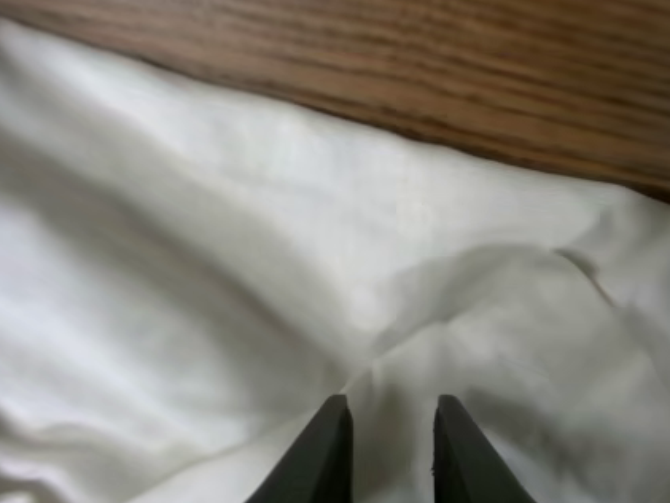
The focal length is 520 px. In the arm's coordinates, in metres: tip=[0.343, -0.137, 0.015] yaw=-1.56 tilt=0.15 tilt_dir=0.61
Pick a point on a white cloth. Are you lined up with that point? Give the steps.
White cloth: at (190, 258)
Spot straight below the gripper: (398, 376)
Error right in the image ~ -0.046 m
Error up in the image ~ 0.022 m
Image right, in the arm's axes = (cos(yaw), sin(yaw)) = (cos(-1.56), sin(-1.56)) = (0.011, -1.000)
Image up, in the arm's axes = (-sin(yaw), cos(yaw)) = (1.000, 0.011)
Move = error right * image right + error up * image up = -0.046 * (0.011, -1.000) + 0.022 * (1.000, 0.011) = (0.021, 0.046) m
Target = tip + move = (0.343, -0.137) + (0.021, 0.046) = (0.364, -0.091) m
Distance to move = sqrt(0.021**2 + 0.046**2) = 0.051 m
Lined up (within 0.02 m)? 0.051 >= 0.02, so no
